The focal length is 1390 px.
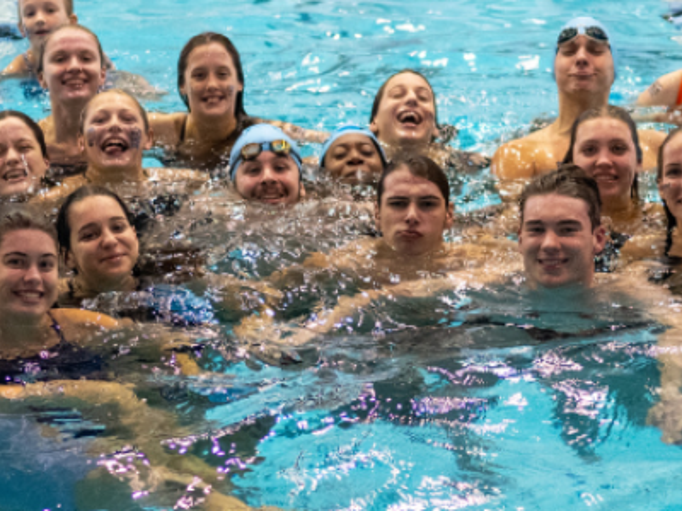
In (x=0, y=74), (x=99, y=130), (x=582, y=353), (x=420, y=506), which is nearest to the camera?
(x=420, y=506)

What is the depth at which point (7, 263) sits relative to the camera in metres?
5.08

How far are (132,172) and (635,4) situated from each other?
27.1 ft

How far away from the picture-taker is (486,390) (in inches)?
213

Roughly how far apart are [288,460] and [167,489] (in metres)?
0.54

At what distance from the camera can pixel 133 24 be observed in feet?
42.0

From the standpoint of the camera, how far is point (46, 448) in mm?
4656

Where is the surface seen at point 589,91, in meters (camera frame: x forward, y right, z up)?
(8.01, 1.33, 0.90)

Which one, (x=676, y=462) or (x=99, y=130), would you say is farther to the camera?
(x=99, y=130)

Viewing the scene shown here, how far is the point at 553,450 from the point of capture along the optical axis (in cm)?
514

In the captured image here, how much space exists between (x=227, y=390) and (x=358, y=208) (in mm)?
1731

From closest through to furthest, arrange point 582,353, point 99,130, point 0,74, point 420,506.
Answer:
point 420,506 < point 582,353 < point 99,130 < point 0,74

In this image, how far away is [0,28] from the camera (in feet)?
40.0

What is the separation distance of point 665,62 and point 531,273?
664 centimetres

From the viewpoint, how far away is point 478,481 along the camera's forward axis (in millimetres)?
4827

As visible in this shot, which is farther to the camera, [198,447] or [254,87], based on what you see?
[254,87]

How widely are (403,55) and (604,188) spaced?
17.2 ft

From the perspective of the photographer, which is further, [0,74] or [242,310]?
[0,74]

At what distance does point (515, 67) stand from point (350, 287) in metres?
5.90

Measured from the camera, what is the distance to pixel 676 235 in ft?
21.4

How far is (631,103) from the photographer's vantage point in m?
9.66

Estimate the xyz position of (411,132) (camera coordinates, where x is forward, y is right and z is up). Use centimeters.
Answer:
(756, 36, 65)

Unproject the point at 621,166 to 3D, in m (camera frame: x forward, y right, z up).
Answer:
(6.79, 1.28, 0.42)
